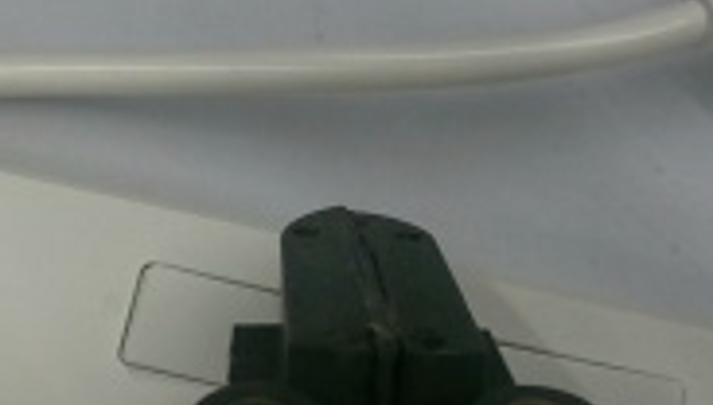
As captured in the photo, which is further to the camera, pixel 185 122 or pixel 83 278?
pixel 185 122

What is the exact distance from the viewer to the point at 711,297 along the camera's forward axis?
144mm

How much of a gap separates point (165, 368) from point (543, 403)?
5.5 centimetres

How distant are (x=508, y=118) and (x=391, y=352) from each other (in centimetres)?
8.1

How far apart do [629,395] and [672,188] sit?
0.157ft

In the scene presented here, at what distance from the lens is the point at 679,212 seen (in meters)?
0.148

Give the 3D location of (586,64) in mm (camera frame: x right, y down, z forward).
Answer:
(35, -21, 134)

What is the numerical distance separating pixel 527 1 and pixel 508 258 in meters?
0.047

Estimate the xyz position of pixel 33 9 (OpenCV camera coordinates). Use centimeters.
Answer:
(-5.8, -3.4, 14.7)

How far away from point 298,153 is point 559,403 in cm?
8.0

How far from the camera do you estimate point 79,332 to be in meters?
0.109

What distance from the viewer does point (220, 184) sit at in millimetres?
141

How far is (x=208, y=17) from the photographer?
0.150m

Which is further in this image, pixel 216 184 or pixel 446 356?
pixel 216 184

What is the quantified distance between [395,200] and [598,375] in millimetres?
45

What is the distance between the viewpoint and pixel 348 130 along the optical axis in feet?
0.480

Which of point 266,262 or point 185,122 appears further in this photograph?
point 185,122

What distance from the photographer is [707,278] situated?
0.476 ft

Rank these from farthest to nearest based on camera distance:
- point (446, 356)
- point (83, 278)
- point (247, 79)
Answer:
1. point (247, 79)
2. point (83, 278)
3. point (446, 356)

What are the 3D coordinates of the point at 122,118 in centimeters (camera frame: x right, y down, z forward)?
(-4.0, -1.4, 14.3)

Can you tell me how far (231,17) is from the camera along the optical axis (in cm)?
15.0

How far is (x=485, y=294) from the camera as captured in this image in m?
0.114

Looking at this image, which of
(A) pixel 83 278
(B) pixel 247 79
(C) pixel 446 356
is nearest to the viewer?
(C) pixel 446 356
